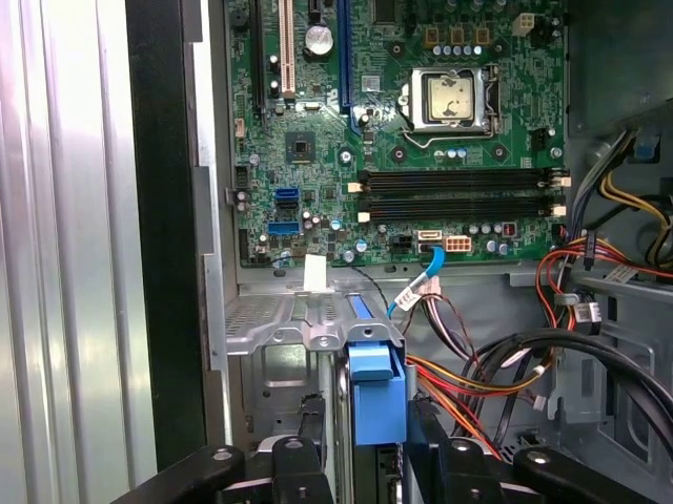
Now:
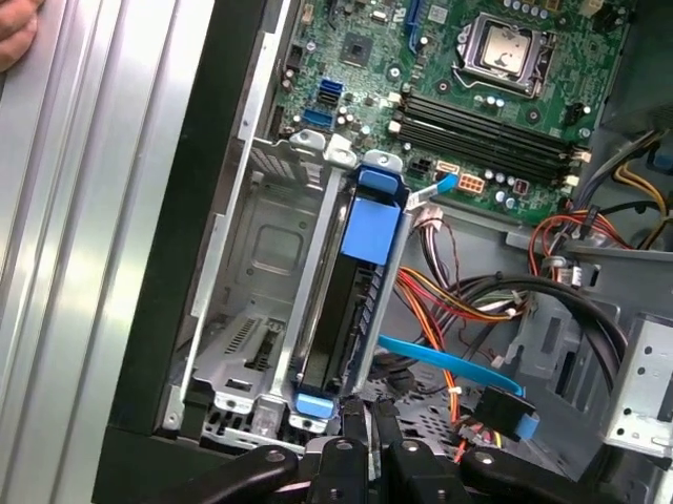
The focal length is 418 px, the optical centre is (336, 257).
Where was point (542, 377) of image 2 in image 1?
[590, 421]
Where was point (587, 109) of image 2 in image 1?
[552, 131]
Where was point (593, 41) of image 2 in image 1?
[536, 58]
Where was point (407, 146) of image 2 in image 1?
[382, 229]
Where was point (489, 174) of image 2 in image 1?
[474, 229]
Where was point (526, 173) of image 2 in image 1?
[510, 214]
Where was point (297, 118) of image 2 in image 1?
[263, 236]
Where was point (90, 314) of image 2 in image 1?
[124, 482]
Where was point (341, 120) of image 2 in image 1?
[308, 224]
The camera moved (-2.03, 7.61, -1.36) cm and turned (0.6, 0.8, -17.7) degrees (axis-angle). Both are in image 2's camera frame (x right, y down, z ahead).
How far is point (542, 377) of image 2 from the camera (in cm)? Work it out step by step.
Same point in image 1: (590, 421)
Lens distortion: small
With the camera's turn undone = (590, 421) rotated by (-0.6, -0.8, 17.7) degrees = (521, 493)
Disparity in y = 493 - 377 = 116 px
Pixels from centre = 493 - 257 = 236 px
Depth = (focal length · move down - pixels from centre · move ahead) / disparity = (418 · 7.61 - 236 · (-1.36)) / 116 = (3180.98 - (-320.96)) / 116 = 3501.94 / 116 = 30.2 cm
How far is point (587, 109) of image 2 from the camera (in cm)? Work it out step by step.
Same point in image 1: (552, 131)
Lens distortion: small
With the camera's turn undone = (552, 131) rotated by (-0.6, -0.8, 17.7) degrees = (571, 207)
Disparity in y = 207 - 109 = 98 px
Pixels from centre = 207 - 257 = -50 px
Depth = (focal length · move down - pixels from centre · move ahead) / disparity = (418 · 7.61 - (-50) · (-1.36)) / 98 = (3180.98 - 68) / 98 = 3112.98 / 98 = 31.8 cm
